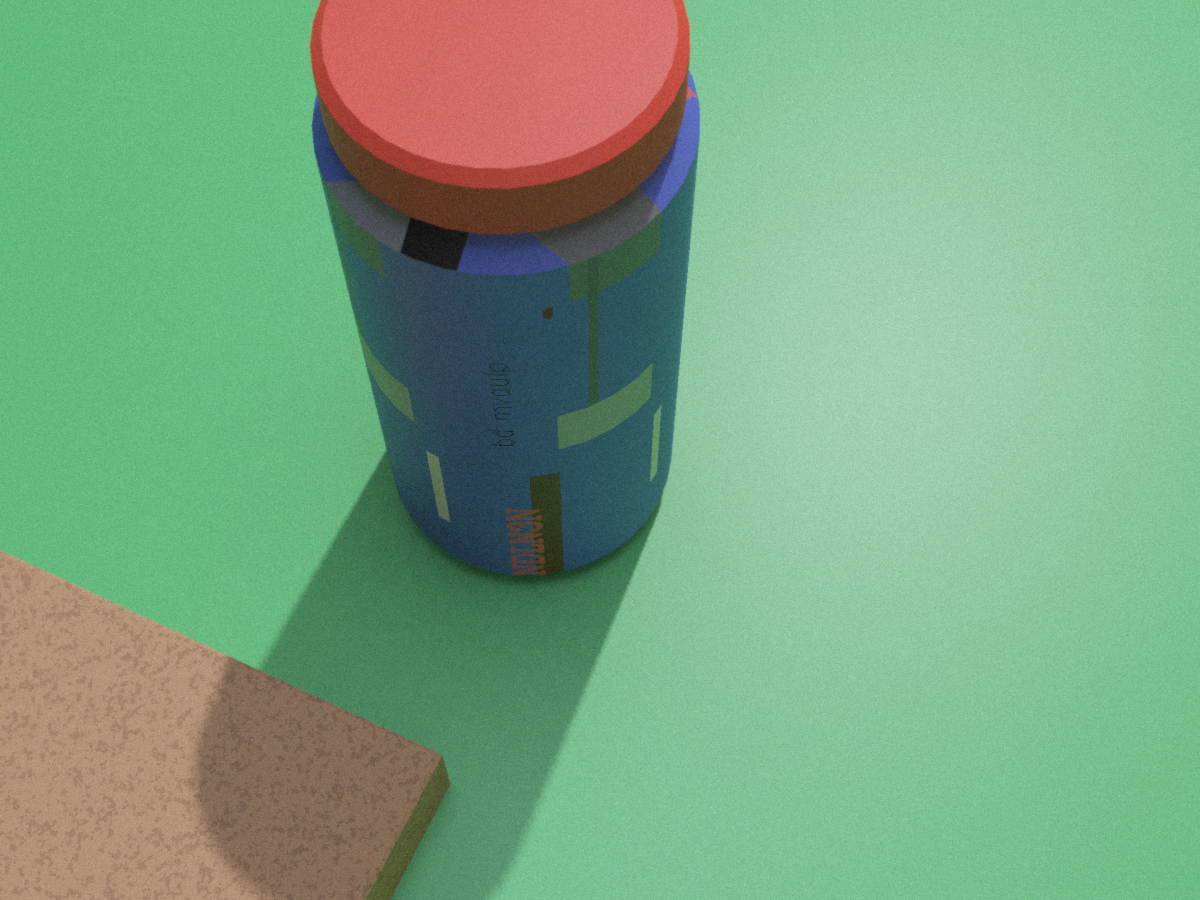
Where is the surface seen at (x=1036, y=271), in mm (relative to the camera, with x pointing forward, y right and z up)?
(386, 105, 43)

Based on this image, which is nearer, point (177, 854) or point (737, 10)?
point (177, 854)

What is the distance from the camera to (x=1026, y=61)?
1.369 ft

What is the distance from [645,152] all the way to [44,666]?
0.164 m

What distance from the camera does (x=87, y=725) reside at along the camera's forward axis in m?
0.309

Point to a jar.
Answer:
(514, 257)

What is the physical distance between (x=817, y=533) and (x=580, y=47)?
0.484 ft

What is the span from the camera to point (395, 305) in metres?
0.260

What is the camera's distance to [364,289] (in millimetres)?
266

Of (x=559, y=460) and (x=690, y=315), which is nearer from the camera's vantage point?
(x=559, y=460)

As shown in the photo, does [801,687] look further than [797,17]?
No

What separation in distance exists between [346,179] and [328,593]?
4.85 inches

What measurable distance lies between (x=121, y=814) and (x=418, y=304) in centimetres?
11.9

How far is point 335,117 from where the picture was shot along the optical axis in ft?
0.767

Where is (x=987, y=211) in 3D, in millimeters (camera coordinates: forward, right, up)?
(394, 95, 59)

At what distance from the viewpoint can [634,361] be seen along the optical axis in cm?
28.0

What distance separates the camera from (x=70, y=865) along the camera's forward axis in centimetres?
29.6

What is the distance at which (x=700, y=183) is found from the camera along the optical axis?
0.398 metres
